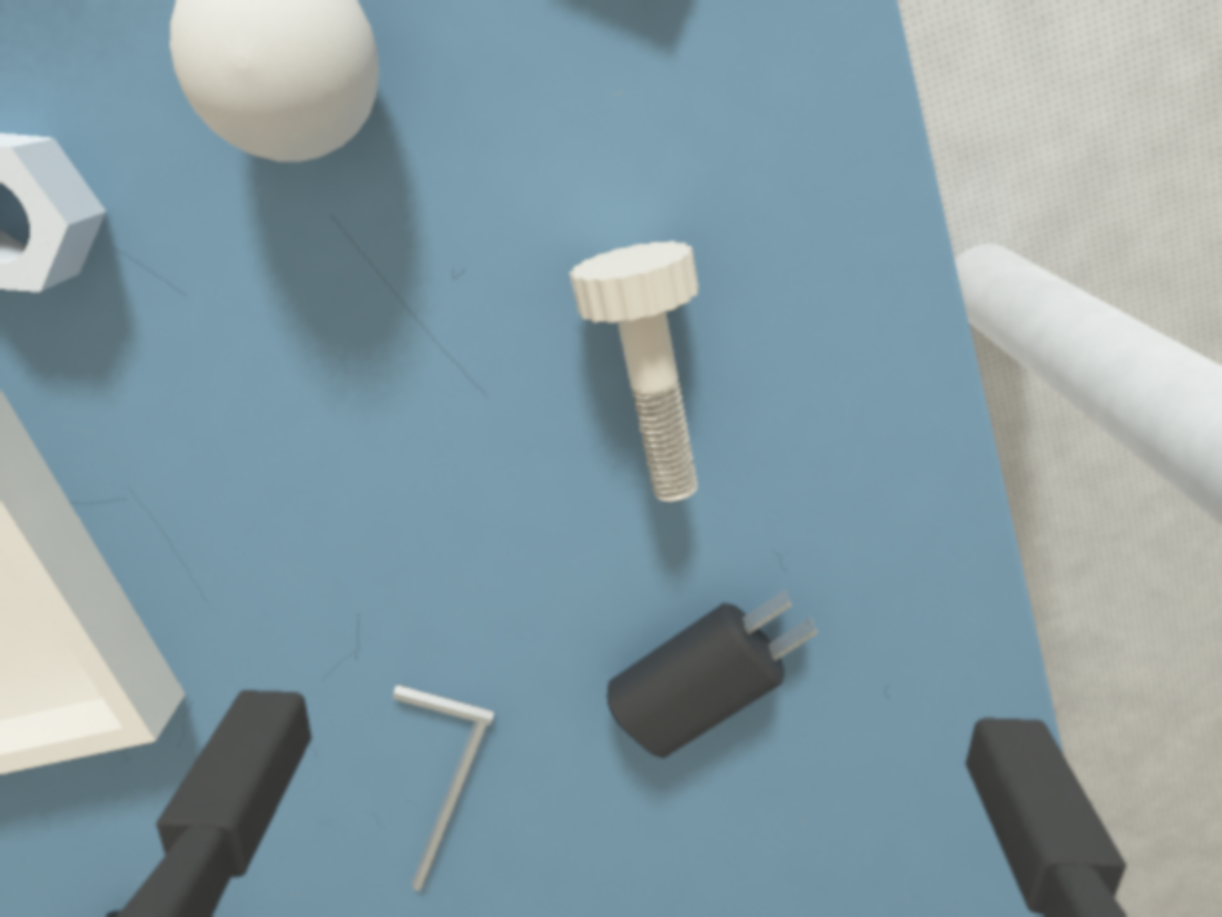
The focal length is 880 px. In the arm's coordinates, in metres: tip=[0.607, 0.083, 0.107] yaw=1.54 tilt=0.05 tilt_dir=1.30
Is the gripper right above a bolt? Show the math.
Bolt: pixel (648, 346)
Spot straight below the gripper: (621, 379)
Error right in the image: about 0.006 m
Error up in the image: about 0.016 m
Image right, in the arm's axes = (cos(yaw), sin(yaw)) = (cos(1.54), sin(1.54)) = (0.031, 1.000)
Image up, in the arm's axes = (-sin(yaw), cos(yaw)) = (-1.000, 0.031)
Move = error right * image right + error up * image up = 0.006 * (0.031, 1.000) + 0.016 * (-1.000, 0.031) = (-0.016, 0.006) m
Goal = tip + move = (0.607, 0.083) + (-0.016, 0.006) = (0.591, 0.089) m
Length of the move = sqrt((-0.016)^2 + 0.006^2) = 0.017 m
Lined up (within 0.02 m)? 0.017 < 0.02, so yes
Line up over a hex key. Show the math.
Hex key: pixel (461, 770)
Spot straight below the gripper: (621, 379)
Error right in the image: about -0.052 m
Error up in the image: about -0.135 m
Image right, in the arm's axes = (cos(yaw), sin(yaw)) = (cos(1.54), sin(1.54)) = (0.031, 1.000)
Image up, in the arm's axes = (-sin(yaw), cos(yaw)) = (-1.000, 0.031)
Move = error right * image right + error up * image up = -0.052 * (0.031, 1.000) + (-0.135) * (-1.000, 0.031) = (0.133, -0.056) m
Goal = tip + move = (0.607, 0.083) + (0.133, -0.056) = (0.740, 0.027) m
Length of the move = sqrt(0.133^2 + (-0.056)^2) = 0.144 m
Lined up before moving (within 0.02 m)? 0.144 >= 0.02, so no
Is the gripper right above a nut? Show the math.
Nut: pixel (50, 211)
Spot straight below the gripper: (621, 379)
Error right in the image: about -0.128 m
Error up in the image: about 0.046 m
Image right, in the arm's axes = (cos(yaw), sin(yaw)) = (cos(1.54), sin(1.54)) = (0.031, 1.000)
Image up, in the arm's axes = (-sin(yaw), cos(yaw)) = (-1.000, 0.031)
Move = error right * image right + error up * image up = -0.128 * (0.031, 1.000) + 0.046 * (-1.000, 0.031) = (-0.050, -0.127) m
Goal = tip + move = (0.607, 0.083) + (-0.050, -0.127) = (0.557, -0.044) m
Length of the move = sqrt((-0.050)^2 + (-0.127)^2) = 0.136 m
Lined up (within 0.02 m)? 0.136 >= 0.02, so no
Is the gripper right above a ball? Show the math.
Ball: pixel (277, 71)
Spot straight below the gripper: (621, 379)
Error right in the image: about -0.065 m
Error up in the image: about 0.076 m
Image right, in the arm's axes = (cos(yaw), sin(yaw)) = (cos(1.54), sin(1.54)) = (0.031, 1.000)
Image up, in the arm's axes = (-sin(yaw), cos(yaw)) = (-1.000, 0.031)
Move = error right * image right + error up * image up = -0.065 * (0.031, 1.000) + 0.076 * (-1.000, 0.031) = (-0.078, -0.063) m
Goal = tip + move = (0.607, 0.083) + (-0.078, -0.063) = (0.529, 0.020) m
Length of the move = sqrt((-0.078)^2 + (-0.063)^2) = 0.100 m
Lined up (within 0.02 m)? 0.100 >= 0.02, so no
